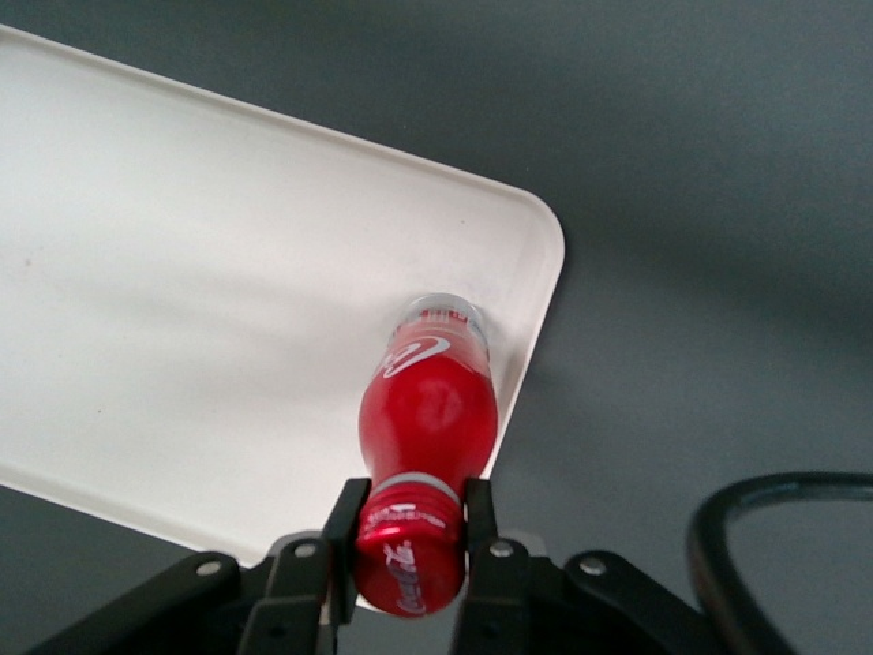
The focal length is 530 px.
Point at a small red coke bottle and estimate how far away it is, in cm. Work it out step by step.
Location: (424, 411)
Opposite edges: (362, 454), (488, 458)
Size in the image = √((488 - 362)² + (458 - 454)²) = 126 px
Real size ≈ 4.3 cm
Depth = focal length × real size / size in the image = 530 × 4.3 / 126 = 18.1 cm
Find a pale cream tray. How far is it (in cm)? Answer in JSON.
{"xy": [206, 273], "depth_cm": 31.6}
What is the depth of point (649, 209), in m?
0.30
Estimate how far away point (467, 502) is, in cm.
13.5
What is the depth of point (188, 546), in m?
0.33
